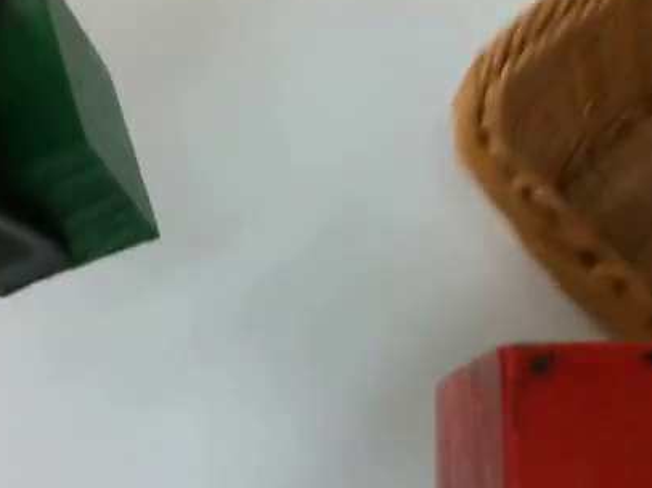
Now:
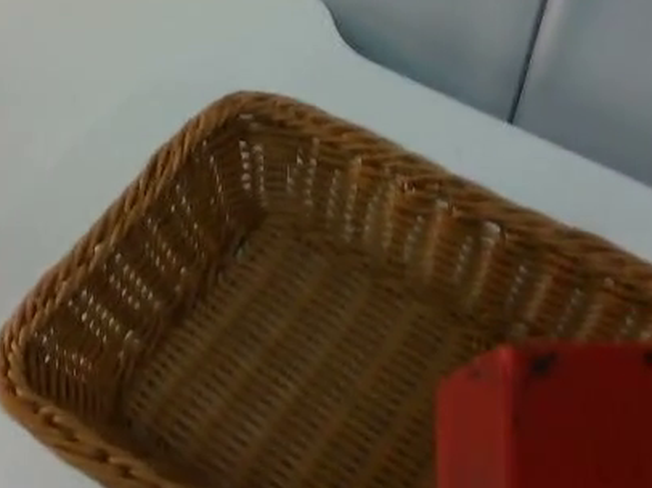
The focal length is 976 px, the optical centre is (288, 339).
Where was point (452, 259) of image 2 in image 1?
out of view
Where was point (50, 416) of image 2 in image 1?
[529, 190]
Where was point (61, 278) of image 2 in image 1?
[563, 10]
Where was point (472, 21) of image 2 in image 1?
out of view
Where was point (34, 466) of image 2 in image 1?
[429, 245]
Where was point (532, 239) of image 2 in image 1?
out of view
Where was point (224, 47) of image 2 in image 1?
out of view
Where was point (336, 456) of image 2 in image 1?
out of view
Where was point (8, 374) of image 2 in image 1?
[482, 120]
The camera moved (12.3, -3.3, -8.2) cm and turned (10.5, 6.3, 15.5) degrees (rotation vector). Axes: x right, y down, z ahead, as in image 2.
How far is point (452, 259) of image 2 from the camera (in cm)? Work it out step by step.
In image 1: out of view, so can't triangulate
Estimated depth: about 44.3 cm
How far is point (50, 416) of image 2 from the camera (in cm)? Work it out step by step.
In image 1: (529, 190)
Lens distortion: small
Without the rotation = (529, 190) rotated by (-10.5, -6.3, -15.5) degrees = (393, 327)
Parallax in x = 393 - 50 = 343 px
Pixels from centre = 393 - 288 = 105 px
Depth = (focal length * move right - pixels from centre * move ahead) / parallax = (976 * 12.3 - 105 * (-8.2)) / 343 = (12004.8 - (-861)) / 343 = 12865.8 / 343 = 37.5 cm
